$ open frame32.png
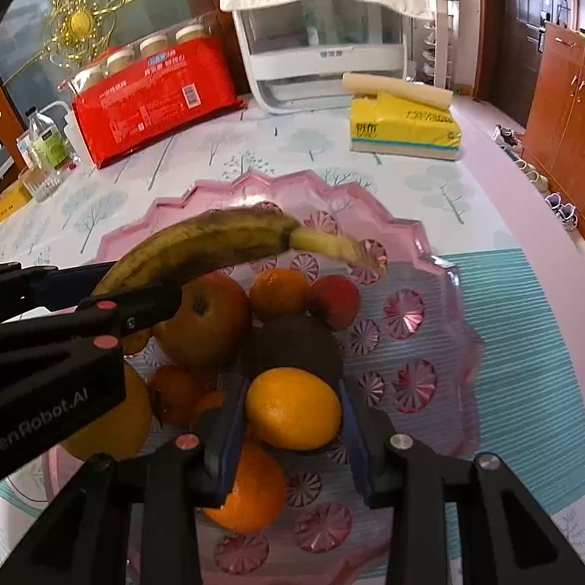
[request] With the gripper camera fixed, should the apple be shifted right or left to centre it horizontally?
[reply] Right
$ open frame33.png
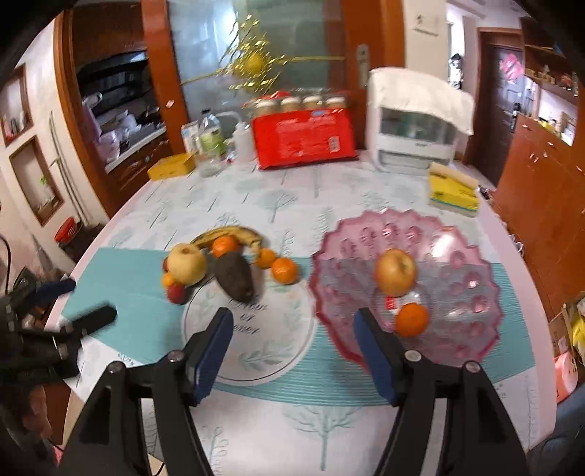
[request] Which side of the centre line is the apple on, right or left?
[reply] Right
